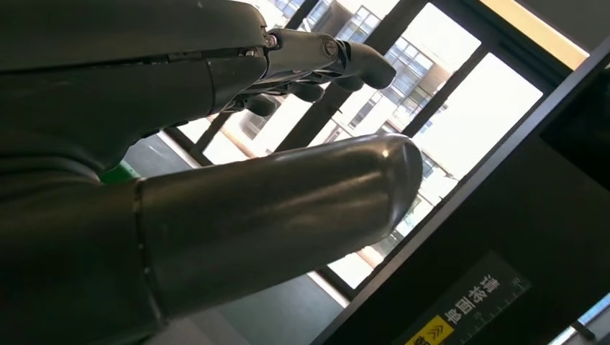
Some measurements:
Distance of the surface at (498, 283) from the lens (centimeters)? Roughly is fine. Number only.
31

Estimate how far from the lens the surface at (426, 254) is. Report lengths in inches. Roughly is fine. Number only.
13

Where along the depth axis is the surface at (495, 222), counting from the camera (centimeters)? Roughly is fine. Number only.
30

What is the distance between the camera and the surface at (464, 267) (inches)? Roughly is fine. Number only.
12

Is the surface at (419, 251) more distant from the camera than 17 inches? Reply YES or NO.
NO

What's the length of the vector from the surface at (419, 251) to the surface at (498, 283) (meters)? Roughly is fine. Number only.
0.08

